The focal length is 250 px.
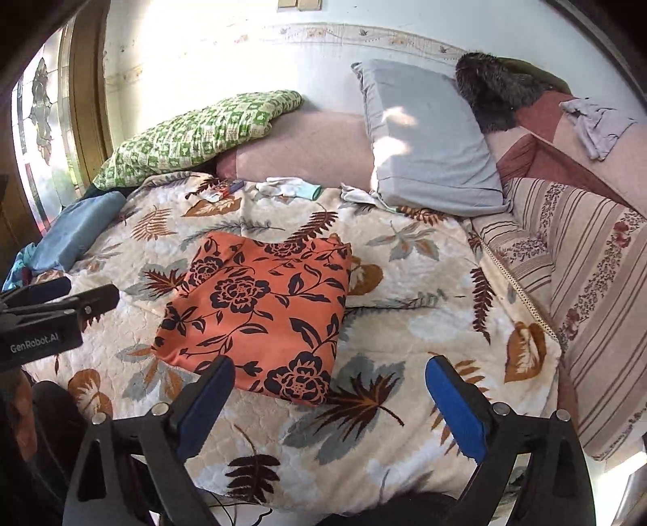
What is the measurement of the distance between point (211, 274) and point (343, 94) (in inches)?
33.13

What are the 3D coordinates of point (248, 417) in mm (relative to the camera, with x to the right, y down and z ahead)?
(-93, 154, 250)

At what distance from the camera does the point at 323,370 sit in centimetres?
26.6

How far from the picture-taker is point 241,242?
40.4 cm

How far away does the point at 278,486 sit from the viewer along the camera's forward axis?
0.665 ft

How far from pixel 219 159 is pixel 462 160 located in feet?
2.379

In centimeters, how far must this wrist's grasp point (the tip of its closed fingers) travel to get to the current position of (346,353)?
20.9

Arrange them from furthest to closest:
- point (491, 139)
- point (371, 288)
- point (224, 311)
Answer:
point (491, 139) → point (371, 288) → point (224, 311)

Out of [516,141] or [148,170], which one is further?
[148,170]

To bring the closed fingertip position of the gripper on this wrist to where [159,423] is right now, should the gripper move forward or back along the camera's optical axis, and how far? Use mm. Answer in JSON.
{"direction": "back", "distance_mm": 73}

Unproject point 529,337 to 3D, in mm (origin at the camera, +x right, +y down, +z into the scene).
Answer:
(375, 97, 343)

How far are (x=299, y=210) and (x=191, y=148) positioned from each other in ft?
1.307

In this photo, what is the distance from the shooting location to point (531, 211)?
1.615ft

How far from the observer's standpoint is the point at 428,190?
20.79 inches

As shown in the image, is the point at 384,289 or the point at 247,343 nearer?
the point at 247,343

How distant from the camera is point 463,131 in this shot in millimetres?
545

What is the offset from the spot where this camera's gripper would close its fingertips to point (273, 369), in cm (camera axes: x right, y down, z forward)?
(-6.3, 5.9, 13.5)

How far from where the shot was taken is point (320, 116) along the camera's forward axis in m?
0.671

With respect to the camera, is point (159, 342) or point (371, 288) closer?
point (159, 342)

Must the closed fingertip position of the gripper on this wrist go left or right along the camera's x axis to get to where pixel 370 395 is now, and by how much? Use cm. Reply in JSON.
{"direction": "right", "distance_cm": 5.1}

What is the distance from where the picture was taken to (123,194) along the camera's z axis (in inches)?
22.15

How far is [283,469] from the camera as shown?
21.7cm

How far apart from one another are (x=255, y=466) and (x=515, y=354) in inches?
16.81

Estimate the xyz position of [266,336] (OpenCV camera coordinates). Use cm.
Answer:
(-7.2, 5.9, 27.9)

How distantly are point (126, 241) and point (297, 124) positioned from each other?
591 mm

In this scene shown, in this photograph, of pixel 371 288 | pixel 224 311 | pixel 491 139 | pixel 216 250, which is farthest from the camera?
pixel 491 139

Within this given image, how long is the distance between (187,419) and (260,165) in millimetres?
745
